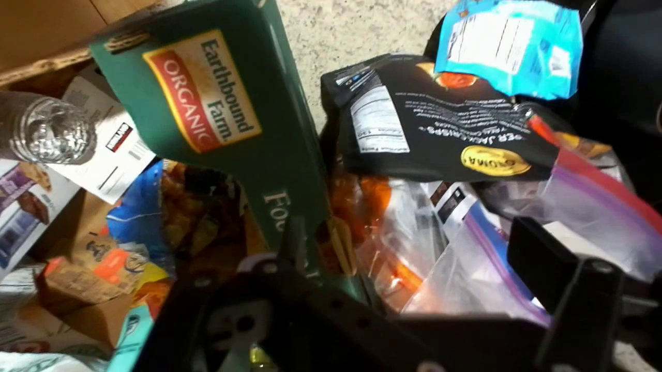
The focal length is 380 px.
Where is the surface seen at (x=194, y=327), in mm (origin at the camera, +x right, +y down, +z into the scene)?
(-33, 33, 89)

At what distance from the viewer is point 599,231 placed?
14.99 inches

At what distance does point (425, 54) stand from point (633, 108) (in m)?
0.27

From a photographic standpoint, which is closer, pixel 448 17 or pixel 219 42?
pixel 219 42

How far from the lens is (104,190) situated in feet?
1.56

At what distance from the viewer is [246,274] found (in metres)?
0.12

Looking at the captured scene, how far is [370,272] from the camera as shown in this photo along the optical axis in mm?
354

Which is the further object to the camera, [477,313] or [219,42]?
[477,313]

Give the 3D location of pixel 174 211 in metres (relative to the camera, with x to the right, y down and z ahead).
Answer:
(-0.195, 0.031, 0.465)

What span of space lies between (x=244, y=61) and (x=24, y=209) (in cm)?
36.1

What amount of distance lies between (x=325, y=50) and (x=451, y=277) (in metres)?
0.34

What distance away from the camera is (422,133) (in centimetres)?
37.5

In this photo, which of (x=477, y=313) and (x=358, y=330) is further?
(x=477, y=313)

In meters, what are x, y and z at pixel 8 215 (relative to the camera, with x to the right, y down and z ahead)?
(-0.349, 0.031, 0.408)

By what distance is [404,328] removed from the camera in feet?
0.29

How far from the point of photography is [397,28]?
1.704ft

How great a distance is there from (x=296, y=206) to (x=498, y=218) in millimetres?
235

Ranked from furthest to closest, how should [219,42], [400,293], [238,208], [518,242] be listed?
1. [238,208]
2. [400,293]
3. [219,42]
4. [518,242]

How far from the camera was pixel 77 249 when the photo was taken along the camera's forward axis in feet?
2.04

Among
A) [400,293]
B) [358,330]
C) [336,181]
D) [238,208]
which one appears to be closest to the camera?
[358,330]

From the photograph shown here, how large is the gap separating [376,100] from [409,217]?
0.13 metres

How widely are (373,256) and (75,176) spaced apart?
380mm

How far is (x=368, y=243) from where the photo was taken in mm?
347
